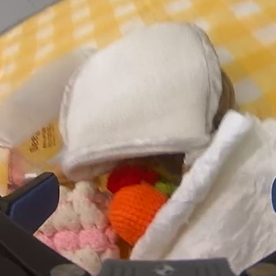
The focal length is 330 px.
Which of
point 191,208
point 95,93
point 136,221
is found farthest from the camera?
point 95,93

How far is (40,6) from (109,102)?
60.76 inches

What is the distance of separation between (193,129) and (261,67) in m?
0.124

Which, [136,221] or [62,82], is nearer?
[136,221]

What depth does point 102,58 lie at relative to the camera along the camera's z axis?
0.271m

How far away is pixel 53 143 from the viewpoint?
0.922ft

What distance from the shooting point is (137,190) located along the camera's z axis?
0.201m

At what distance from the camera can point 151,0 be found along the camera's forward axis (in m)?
0.396

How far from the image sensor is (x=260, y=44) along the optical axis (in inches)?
11.16

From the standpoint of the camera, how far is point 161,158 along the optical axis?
8.17 inches

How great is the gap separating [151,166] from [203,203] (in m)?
0.051

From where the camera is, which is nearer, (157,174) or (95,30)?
(157,174)

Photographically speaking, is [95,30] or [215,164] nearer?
[215,164]

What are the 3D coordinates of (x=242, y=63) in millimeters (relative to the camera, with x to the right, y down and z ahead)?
(91, -65, 279)

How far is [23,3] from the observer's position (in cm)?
150.6

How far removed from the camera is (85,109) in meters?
0.231

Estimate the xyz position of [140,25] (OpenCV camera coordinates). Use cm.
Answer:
(0.2, -12.8, 36.9)

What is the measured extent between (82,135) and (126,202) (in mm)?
51

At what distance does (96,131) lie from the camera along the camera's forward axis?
20.6cm

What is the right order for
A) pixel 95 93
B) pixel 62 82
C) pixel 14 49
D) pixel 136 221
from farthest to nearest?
pixel 14 49 → pixel 62 82 → pixel 95 93 → pixel 136 221

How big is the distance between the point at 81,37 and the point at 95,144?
251 millimetres

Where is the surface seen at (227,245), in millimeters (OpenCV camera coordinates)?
(45, 57, 164)

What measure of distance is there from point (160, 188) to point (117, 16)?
0.908 ft
